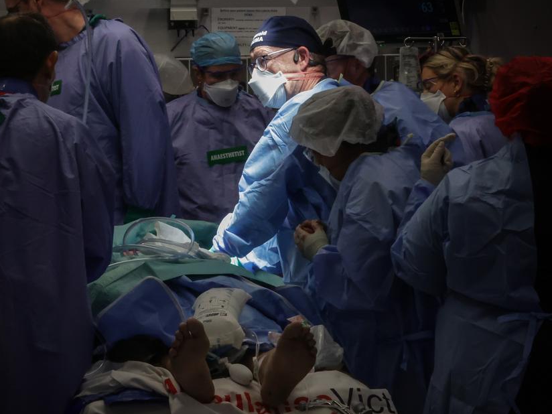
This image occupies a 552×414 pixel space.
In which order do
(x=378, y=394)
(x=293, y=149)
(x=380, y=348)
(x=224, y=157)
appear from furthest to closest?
(x=224, y=157) → (x=293, y=149) → (x=380, y=348) → (x=378, y=394)

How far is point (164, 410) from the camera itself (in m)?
2.15

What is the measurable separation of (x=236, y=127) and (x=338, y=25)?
808 millimetres

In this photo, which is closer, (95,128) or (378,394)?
(378,394)

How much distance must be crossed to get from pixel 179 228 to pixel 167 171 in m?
0.37

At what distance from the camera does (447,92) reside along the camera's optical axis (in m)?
4.18

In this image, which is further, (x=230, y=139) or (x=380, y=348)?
(x=230, y=139)

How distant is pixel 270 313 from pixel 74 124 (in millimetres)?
868

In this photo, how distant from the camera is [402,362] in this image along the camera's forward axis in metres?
2.87

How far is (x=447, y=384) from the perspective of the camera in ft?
8.13

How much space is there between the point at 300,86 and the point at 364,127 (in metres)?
0.93

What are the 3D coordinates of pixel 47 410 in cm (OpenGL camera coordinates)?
(-59, -53, -227)

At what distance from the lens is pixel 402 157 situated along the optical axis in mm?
2984

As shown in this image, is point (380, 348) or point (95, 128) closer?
point (380, 348)

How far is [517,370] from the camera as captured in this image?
2.31 m

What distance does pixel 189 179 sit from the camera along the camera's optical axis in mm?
4349

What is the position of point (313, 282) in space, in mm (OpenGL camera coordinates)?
(132, -268, -3118)

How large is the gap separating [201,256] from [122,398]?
43.3 inches

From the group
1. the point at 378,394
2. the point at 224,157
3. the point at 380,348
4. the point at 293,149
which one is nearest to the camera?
the point at 378,394

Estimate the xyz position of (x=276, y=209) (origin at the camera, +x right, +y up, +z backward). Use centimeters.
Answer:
(0, -1, -345)

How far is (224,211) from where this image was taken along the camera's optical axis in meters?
4.30

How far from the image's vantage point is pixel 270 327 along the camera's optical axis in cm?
271

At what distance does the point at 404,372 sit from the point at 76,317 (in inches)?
44.7
